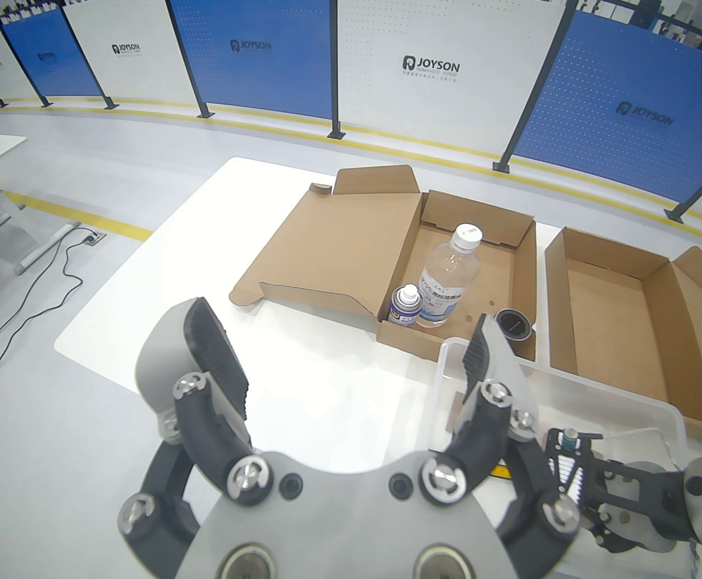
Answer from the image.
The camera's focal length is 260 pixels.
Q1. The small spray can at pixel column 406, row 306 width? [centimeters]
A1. 4.1 centimeters

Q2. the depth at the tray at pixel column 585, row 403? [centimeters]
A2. 32.5 centimeters

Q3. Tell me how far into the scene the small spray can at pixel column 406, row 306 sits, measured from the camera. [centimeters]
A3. 34.2 centimeters

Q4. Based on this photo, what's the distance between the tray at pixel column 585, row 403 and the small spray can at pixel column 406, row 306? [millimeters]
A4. 269 millimeters

